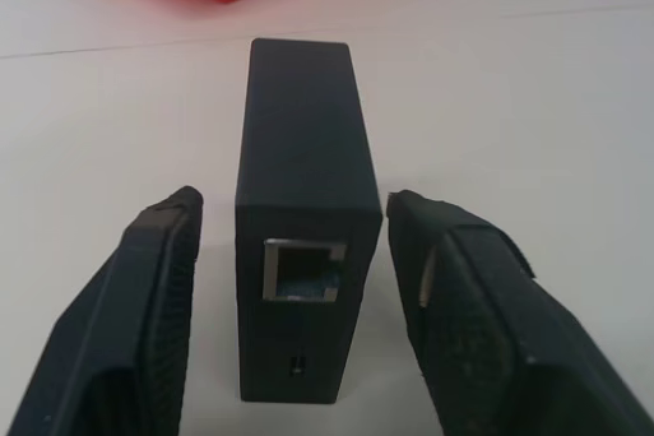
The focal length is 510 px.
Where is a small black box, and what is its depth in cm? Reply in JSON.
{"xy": [305, 219], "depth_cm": 7.9}
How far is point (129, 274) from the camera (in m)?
0.068
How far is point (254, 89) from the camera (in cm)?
10.5
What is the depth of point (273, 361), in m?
0.100
